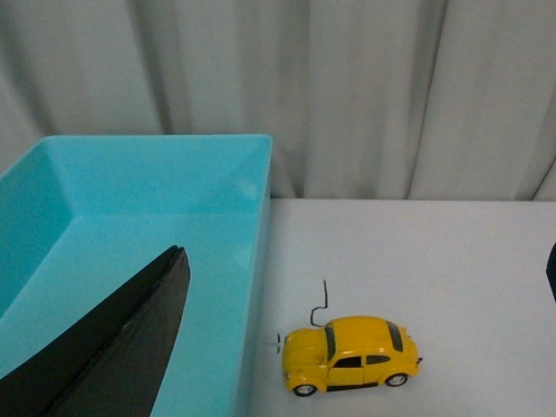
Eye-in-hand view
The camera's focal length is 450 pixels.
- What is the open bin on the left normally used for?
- Holding or storing things.
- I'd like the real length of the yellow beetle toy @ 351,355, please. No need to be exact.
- Probably 11 centimetres.
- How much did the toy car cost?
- Can't tell from the photo.
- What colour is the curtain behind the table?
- Light grey.
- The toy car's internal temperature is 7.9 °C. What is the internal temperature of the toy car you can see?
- The toy car's internal temperature is 7.9 °C.
